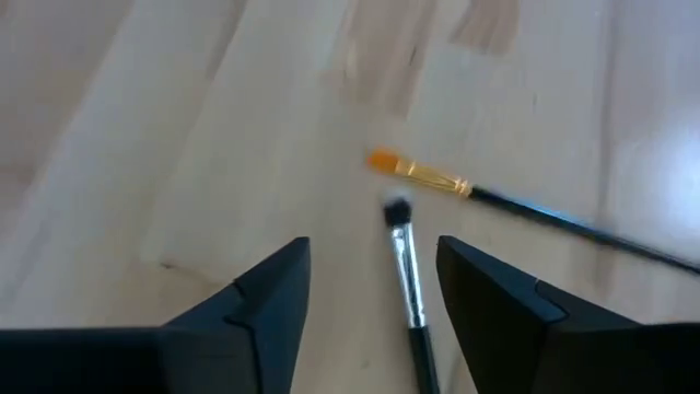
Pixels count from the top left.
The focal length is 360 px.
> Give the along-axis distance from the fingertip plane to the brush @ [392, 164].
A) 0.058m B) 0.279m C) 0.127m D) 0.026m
A
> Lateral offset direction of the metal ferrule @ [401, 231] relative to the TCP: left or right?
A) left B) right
B
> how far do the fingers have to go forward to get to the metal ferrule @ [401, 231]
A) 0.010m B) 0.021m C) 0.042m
C
